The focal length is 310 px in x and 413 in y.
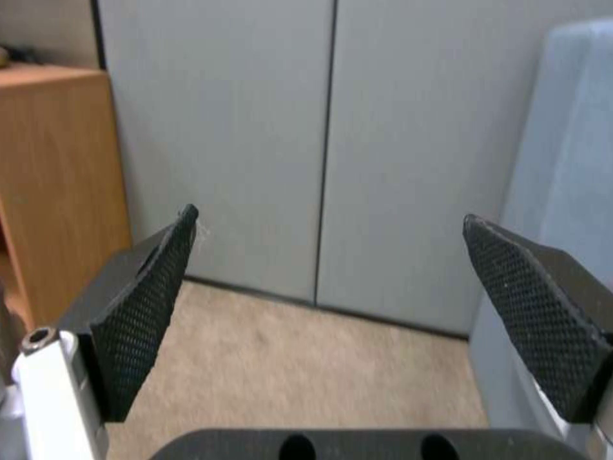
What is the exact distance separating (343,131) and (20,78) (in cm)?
65.9

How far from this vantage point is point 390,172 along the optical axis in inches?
28.47

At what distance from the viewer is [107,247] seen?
2.713ft

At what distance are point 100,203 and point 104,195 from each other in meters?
0.018

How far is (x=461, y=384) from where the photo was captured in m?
0.709

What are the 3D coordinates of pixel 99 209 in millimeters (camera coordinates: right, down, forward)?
(-526, -39, 788)

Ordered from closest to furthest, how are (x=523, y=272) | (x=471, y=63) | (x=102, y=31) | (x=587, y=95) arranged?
(x=523, y=272) < (x=587, y=95) < (x=471, y=63) < (x=102, y=31)

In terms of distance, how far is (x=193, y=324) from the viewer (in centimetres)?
79.8

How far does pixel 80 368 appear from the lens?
7.1 cm

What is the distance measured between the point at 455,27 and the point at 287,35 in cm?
34.3

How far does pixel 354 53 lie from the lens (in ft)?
2.172

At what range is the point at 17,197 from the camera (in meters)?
0.587

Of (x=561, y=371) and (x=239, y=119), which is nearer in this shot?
(x=561, y=371)

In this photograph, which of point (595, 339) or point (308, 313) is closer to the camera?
point (595, 339)

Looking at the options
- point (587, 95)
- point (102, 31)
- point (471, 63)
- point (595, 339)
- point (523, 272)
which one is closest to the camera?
point (595, 339)

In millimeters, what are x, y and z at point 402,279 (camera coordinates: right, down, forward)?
(245, 94, 801)

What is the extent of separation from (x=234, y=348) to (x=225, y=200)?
284 millimetres

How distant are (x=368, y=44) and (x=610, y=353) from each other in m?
0.666

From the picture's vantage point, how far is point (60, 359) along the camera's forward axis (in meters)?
0.066

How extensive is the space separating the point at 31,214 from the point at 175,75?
1.211 feet

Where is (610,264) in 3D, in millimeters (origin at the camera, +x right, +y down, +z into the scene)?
(491, 41, 498)

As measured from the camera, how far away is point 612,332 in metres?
0.070

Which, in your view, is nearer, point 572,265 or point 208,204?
point 572,265
